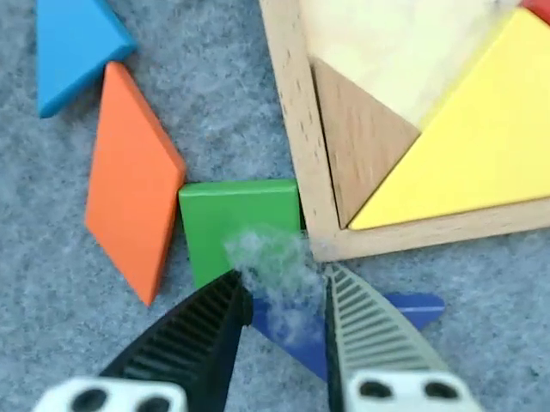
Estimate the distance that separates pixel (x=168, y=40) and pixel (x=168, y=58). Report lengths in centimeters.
That's roughly 0.5 centimeters.

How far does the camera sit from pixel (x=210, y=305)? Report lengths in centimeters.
Maybe 10.4 centimeters.

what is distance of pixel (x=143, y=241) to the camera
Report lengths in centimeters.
12.0 centimeters, roughly.

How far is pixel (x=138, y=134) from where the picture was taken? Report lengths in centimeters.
10.7 centimeters, roughly.

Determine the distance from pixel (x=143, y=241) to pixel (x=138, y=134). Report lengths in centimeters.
It comes to 3.3 centimeters.

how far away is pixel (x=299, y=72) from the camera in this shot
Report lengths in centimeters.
Its depth is about 9.9 centimeters.

